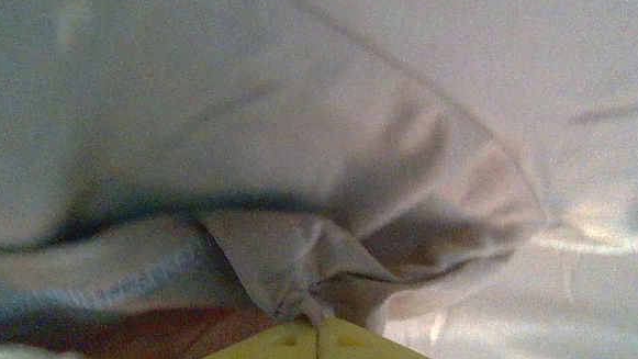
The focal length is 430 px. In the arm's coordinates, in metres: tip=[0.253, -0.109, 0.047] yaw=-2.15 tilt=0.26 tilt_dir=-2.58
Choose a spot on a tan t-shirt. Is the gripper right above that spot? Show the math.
Tan t-shirt: at (345, 85)
Spot straight below the gripper: (305, 297)
Gap right in the image ≈ 0.015 m
Gap up in the image ≈ 0.045 m
Image right, in the arm's axes = (cos(yaw), sin(yaw)) = (cos(-2.15), sin(-2.15)) = (-0.547, -0.837)
Image up, in the arm's axes = (-sin(yaw), cos(yaw)) = (0.837, -0.547)
Move = gap right × image right + gap up × image up = 0.015 × (-0.547, -0.837) + 0.045 × (0.837, -0.547) = (0.029, -0.037) m
Target = tip + move = (0.253, -0.109) + (0.029, -0.037) = (0.282, -0.146) m
Distance to move = √(0.029² + (-0.037)²) = 0.047 m
Lined up (within 0.02 m)? 0.047 ≥ 0.02, so no
